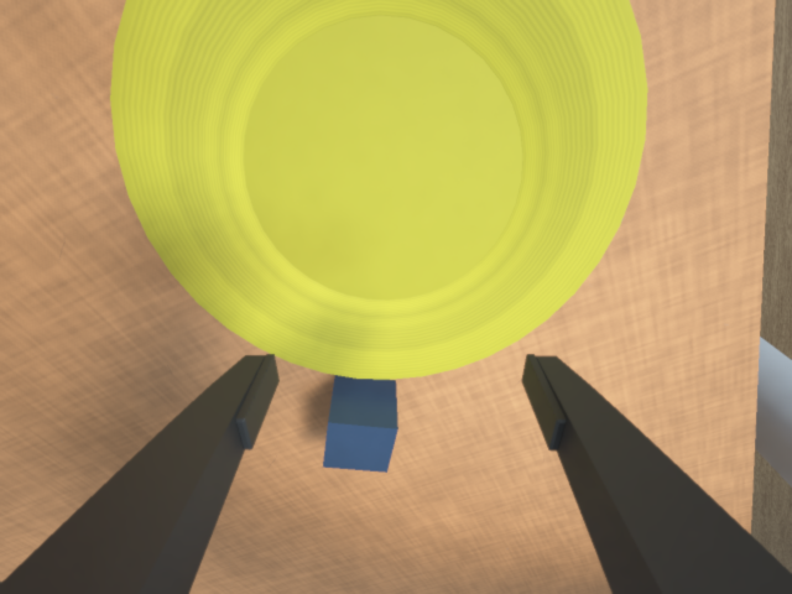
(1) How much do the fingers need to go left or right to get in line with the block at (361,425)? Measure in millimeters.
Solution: Probably 20 mm to the left.
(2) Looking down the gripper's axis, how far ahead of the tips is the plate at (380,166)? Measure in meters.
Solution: The plate at (380,166) is 0.105 m ahead.
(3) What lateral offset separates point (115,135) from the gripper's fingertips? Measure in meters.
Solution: Looks like 0.114 m to the left.
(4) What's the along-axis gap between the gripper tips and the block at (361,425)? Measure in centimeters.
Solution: Roughly 7.6 cm ahead of the tips.
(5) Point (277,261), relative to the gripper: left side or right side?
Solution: I'm going with left.
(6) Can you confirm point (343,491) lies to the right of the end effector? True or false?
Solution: False
